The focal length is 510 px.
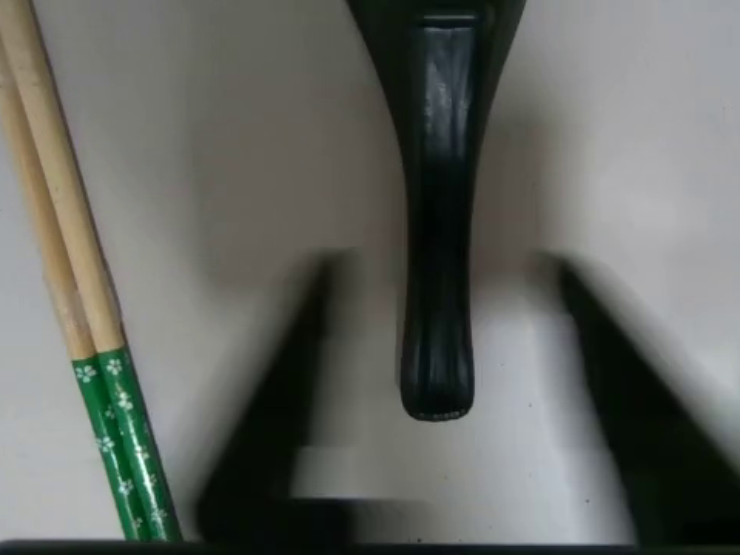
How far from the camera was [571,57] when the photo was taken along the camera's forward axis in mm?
121

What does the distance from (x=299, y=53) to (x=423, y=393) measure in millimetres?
89

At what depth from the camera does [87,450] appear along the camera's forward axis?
162mm

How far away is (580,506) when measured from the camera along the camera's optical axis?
16.3cm

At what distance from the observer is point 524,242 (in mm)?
137

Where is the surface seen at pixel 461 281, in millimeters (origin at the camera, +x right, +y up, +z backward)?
(23, -1, -123)

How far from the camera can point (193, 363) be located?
5.91 inches

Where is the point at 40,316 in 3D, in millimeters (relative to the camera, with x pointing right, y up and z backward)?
(-92, -11, -147)

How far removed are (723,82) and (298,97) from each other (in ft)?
0.360

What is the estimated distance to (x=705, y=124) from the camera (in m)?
0.126

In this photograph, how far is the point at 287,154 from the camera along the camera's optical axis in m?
0.129

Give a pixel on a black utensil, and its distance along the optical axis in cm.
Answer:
(437,232), 11.7 cm

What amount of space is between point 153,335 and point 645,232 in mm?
142

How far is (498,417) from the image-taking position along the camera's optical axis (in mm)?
154

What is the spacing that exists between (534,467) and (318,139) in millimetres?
121
